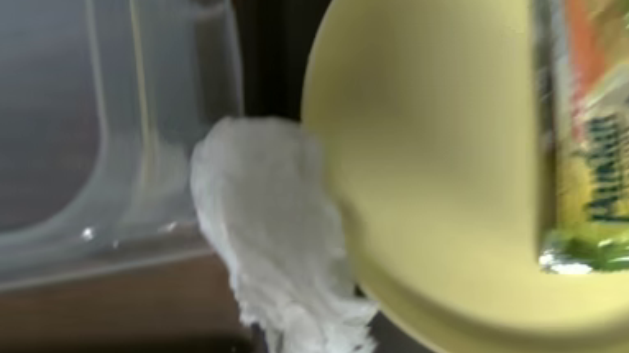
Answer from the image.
<question>Would the spot at x=550, y=135 be more than 30 cm from the camera in this shot? Write 1 for yes and 0 for no.</question>
<answer>0</answer>
<question>is the spot at x=321, y=79 closer than 9 cm to the camera
Write 1 for yes and 0 for no.</question>
<answer>0</answer>
<question>distance camera the spot at x=330, y=158</question>
<answer>19.5 cm</answer>
<question>Q: distance between the spot at x=330, y=158 and the spot at x=550, y=135?</question>
<answer>8.5 cm</answer>
